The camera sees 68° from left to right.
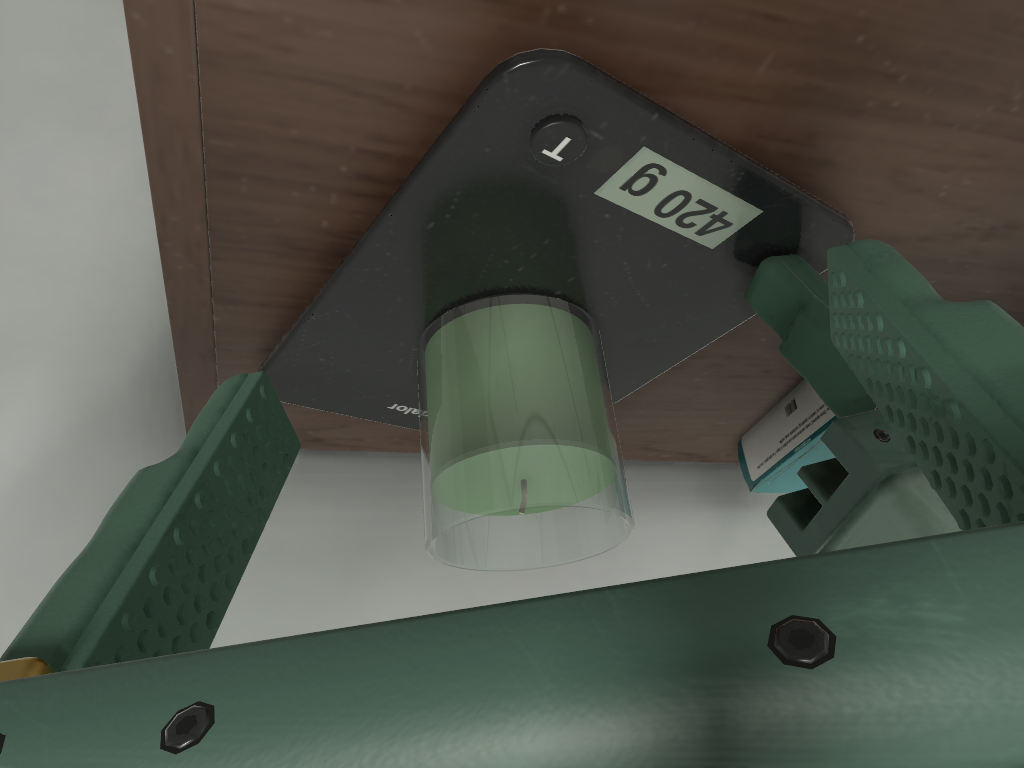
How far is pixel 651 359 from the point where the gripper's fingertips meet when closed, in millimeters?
214

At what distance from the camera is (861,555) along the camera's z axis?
6.2 centimetres

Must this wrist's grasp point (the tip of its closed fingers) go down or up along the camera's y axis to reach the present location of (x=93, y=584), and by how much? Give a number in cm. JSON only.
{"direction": "down", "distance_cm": 3.4}

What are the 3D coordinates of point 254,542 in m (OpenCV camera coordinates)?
(-0.047, 0.029, 0.139)

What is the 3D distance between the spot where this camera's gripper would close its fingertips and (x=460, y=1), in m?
0.117

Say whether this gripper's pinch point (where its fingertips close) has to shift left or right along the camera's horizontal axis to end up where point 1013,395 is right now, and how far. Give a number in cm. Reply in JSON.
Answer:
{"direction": "right", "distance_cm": 5.4}

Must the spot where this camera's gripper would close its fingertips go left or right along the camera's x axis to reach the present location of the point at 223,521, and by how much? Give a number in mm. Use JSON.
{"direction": "left", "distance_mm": 55}

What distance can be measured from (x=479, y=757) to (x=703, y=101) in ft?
0.776

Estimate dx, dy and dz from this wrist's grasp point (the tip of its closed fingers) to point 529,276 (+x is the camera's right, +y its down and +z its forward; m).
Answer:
(0.001, -0.035, 0.140)

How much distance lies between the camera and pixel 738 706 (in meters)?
0.053

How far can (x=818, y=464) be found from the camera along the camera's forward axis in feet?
0.745

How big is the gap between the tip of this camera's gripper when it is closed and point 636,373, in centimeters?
22.3

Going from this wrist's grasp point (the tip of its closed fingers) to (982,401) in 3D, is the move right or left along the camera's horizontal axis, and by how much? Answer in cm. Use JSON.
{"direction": "right", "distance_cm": 5.2}

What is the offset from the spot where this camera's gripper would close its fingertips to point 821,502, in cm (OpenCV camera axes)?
(8.3, 4.0, 6.7)

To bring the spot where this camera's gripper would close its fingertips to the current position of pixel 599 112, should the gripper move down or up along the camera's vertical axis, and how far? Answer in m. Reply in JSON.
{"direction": "up", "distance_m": 0.075}

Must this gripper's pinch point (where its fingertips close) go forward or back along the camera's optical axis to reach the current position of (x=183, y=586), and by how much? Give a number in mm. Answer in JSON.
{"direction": "back", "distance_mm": 37}

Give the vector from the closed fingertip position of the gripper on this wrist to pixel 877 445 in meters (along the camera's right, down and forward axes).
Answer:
(0.093, 0.022, 0.053)

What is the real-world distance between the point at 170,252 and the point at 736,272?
0.219 m

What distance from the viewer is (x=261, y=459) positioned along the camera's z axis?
0.478ft

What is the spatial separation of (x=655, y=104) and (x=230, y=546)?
0.573ft
